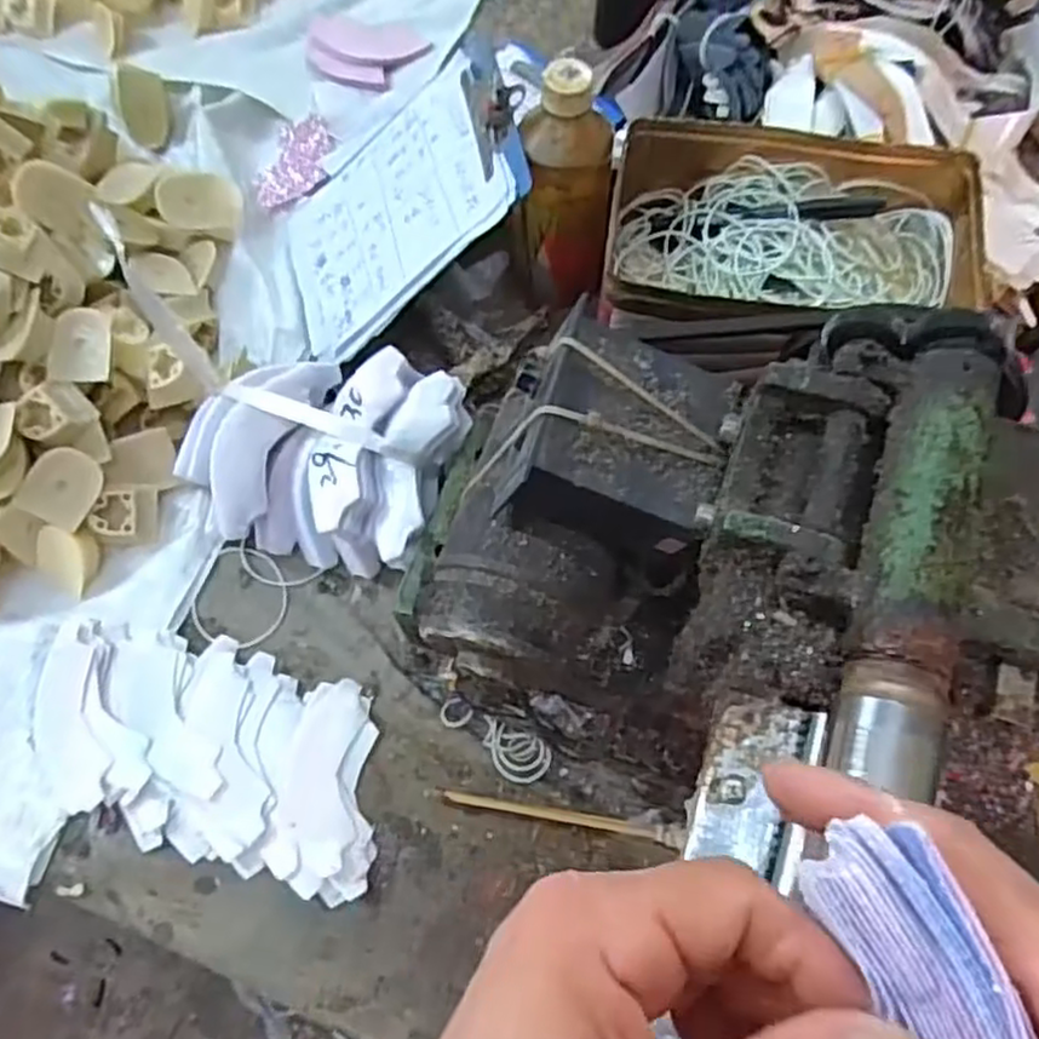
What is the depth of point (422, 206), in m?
0.585
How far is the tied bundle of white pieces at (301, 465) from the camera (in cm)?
53.6
